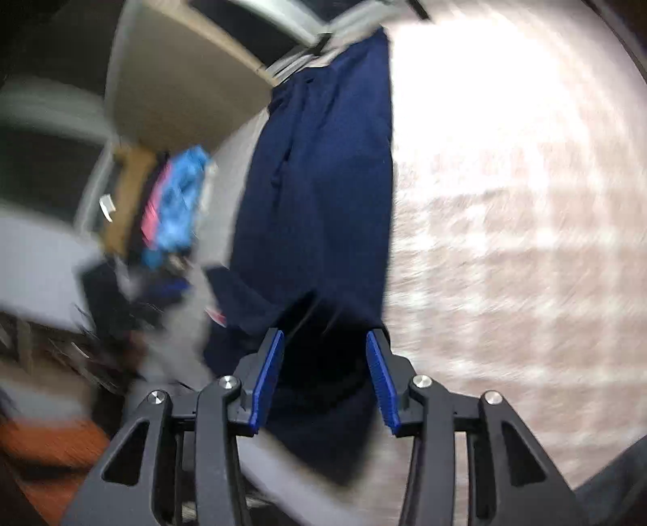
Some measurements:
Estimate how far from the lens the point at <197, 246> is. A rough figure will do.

In camera coordinates, the point at <197, 246> has a depth of 18 inches.

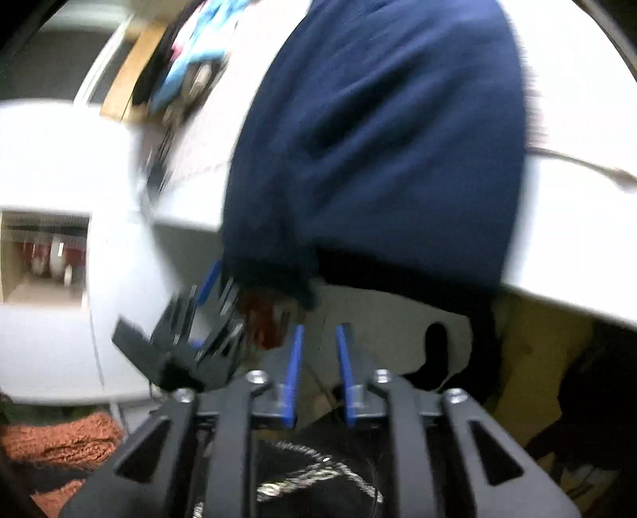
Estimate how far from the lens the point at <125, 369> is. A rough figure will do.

In camera coordinates, the point at <125, 369> has a depth of 24 inches.

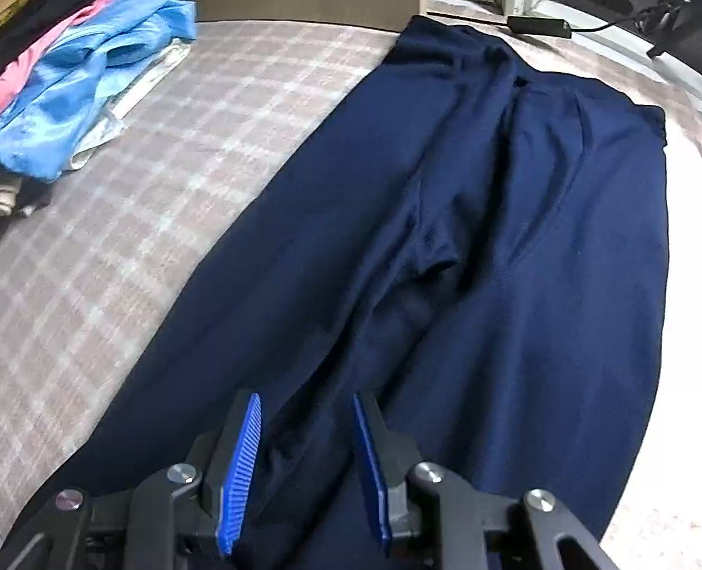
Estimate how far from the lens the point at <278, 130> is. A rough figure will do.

In camera coordinates, the point at <278, 130> has a depth of 10 inches.

